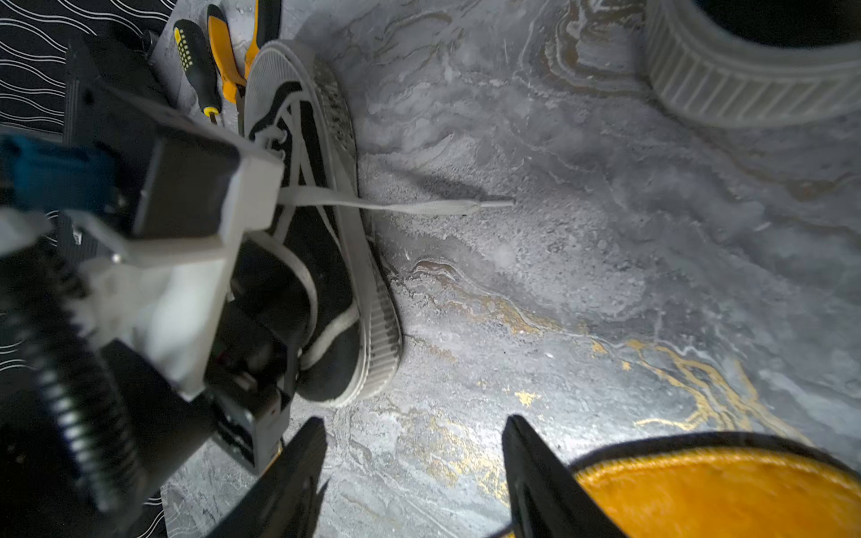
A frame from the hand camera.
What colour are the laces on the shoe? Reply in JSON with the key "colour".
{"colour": "white"}
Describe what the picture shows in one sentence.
A robot arm and a gripper's dark fingers are over a grey marbled surface, with a black and white sneaker, some hand tools, a ribbed white round object and an orange item with a dark edge around them.
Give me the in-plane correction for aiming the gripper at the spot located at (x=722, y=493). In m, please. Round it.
right 0.12, down 0.04
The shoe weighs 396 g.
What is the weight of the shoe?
396 g
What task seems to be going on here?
Handling a shoe, perhaps its lace
